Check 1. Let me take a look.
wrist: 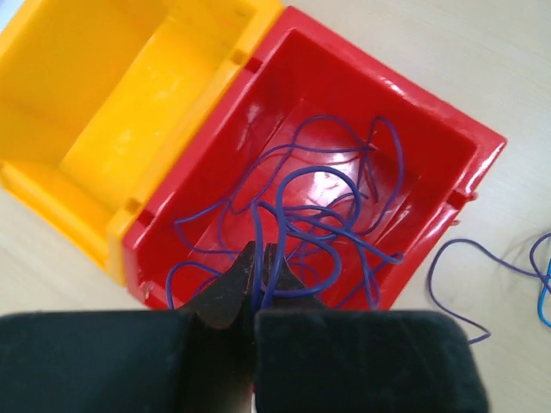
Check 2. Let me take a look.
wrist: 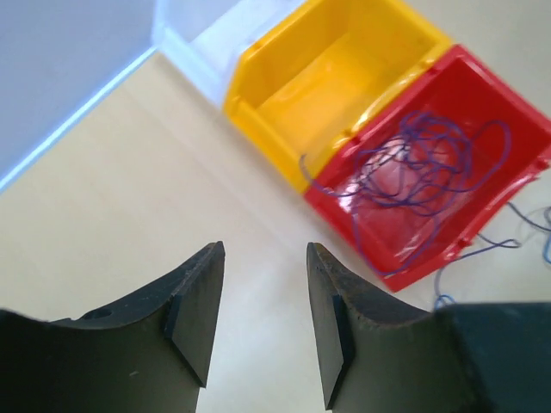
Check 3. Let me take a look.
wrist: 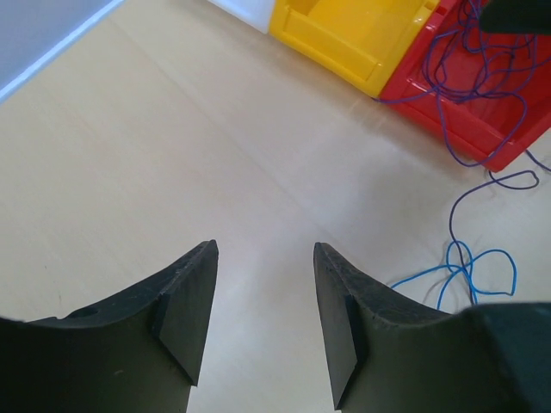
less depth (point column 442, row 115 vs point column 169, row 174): Point column 442, row 115.
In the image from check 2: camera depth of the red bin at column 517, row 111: 0.266 metres.
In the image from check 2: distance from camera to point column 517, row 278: 0.314 metres.
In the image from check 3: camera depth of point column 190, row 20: 0.351 metres.
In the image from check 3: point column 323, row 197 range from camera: 0.312 metres.
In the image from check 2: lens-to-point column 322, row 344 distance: 0.105 metres.
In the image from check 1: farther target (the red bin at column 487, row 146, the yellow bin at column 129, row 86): The yellow bin.
